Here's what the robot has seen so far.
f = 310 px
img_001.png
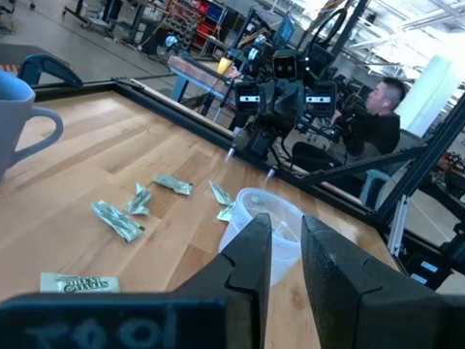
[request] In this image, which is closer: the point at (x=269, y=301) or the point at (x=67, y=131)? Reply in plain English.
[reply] The point at (x=269, y=301).
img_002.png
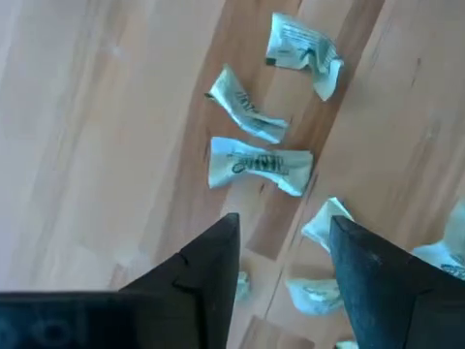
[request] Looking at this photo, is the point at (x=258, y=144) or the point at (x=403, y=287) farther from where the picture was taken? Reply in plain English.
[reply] The point at (x=258, y=144) is further.
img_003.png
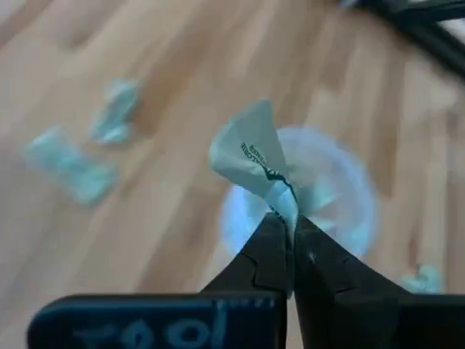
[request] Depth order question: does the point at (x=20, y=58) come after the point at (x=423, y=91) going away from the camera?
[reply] No
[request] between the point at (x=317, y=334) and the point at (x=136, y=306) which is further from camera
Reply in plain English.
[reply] The farther one is the point at (x=317, y=334).
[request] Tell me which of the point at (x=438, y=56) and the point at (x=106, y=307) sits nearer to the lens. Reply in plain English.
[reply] the point at (x=106, y=307)
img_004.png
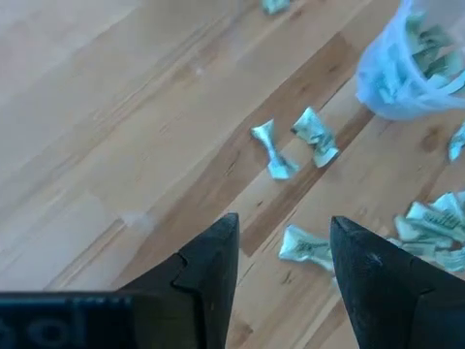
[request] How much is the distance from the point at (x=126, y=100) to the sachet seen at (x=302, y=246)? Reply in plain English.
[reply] 195 mm
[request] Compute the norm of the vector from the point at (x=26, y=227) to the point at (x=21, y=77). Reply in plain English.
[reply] Just about 116 mm.
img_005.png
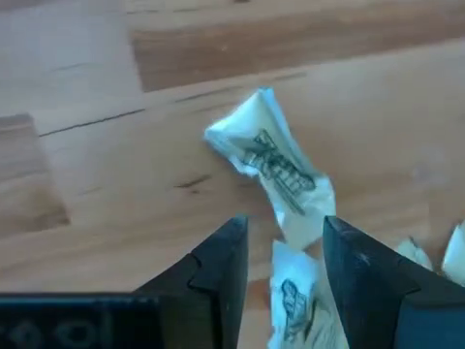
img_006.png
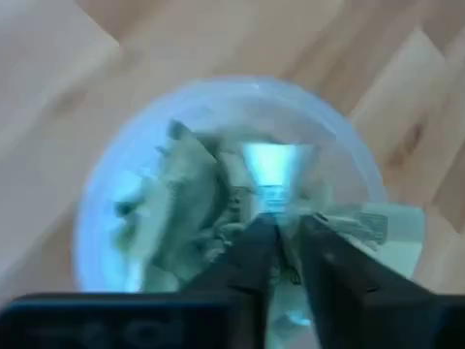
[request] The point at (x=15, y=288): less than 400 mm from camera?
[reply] Yes
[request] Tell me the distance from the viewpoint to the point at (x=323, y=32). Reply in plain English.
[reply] I'd estimate 216 mm.
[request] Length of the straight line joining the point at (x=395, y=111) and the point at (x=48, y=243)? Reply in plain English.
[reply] Somewhere around 237 mm.
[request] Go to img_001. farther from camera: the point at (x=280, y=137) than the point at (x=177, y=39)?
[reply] No
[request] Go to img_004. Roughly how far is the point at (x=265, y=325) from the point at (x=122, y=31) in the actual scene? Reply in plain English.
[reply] Just about 280 mm.
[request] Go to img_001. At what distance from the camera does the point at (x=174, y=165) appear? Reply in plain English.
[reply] About 560 mm.
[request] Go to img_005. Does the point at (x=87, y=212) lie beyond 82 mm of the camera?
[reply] Yes
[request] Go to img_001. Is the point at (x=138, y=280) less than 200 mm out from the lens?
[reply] No
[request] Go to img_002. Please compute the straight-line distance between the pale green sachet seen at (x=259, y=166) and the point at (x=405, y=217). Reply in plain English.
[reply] I get 91 mm.
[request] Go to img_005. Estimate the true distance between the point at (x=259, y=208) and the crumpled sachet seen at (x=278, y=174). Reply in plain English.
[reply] 20 mm or so.
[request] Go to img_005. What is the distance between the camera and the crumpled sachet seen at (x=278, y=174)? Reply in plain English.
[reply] About 120 mm from the camera.
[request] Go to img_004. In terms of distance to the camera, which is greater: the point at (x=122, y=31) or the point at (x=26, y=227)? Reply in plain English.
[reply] the point at (x=122, y=31)
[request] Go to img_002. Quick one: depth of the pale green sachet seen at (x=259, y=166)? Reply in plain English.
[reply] That's 186 mm.
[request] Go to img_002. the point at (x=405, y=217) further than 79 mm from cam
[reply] Yes
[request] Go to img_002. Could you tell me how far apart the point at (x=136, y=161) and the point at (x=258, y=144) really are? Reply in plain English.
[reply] About 82 mm.
